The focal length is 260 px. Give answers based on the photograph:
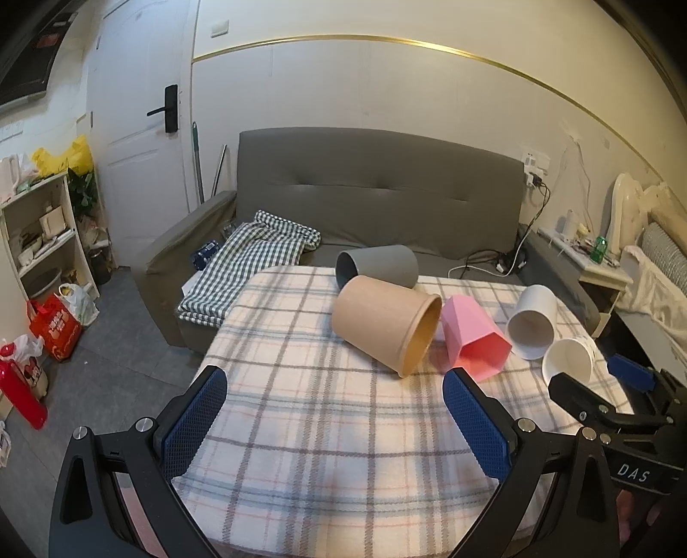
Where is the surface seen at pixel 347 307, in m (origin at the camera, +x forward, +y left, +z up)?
(0.256, -0.013, -0.013)

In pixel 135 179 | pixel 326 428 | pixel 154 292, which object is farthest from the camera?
pixel 135 179

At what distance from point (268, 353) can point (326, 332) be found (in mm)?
73

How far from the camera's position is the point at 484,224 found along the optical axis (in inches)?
34.71

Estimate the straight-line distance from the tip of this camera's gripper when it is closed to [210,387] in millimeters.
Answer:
63

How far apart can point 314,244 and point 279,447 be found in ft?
2.645

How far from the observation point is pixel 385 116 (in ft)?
2.735

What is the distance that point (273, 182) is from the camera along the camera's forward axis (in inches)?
36.55

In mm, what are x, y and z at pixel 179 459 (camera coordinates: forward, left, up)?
(60, 48, -52)

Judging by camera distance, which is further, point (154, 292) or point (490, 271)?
point (490, 271)

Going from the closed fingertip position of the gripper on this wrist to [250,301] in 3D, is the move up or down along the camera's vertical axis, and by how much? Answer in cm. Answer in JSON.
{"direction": "up", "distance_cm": 2.5}

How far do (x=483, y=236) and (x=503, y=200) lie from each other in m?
0.172

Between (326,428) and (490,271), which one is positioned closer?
(326,428)

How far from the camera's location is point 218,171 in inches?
38.66

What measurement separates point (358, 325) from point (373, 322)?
0.057 feet

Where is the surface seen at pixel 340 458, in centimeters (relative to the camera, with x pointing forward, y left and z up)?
(18.2, -0.5, -13.2)

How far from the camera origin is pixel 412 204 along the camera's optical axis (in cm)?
89.7

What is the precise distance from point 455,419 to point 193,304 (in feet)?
2.185

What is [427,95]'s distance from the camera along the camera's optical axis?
0.757 meters

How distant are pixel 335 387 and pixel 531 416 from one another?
0.712 ft

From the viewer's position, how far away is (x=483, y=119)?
76.2 centimetres

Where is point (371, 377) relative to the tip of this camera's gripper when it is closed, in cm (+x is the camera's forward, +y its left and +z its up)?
(12.4, -3.8, -4.9)

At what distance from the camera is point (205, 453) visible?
0.172 meters

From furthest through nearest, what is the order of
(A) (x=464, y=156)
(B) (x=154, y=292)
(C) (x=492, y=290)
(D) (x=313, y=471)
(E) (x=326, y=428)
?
(A) (x=464, y=156) > (B) (x=154, y=292) > (C) (x=492, y=290) > (E) (x=326, y=428) > (D) (x=313, y=471)

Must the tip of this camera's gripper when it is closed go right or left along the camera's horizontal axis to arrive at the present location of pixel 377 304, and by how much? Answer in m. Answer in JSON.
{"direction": "right", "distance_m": 0.040}

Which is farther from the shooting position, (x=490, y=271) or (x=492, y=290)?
(x=490, y=271)

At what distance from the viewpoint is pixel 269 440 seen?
0.192m
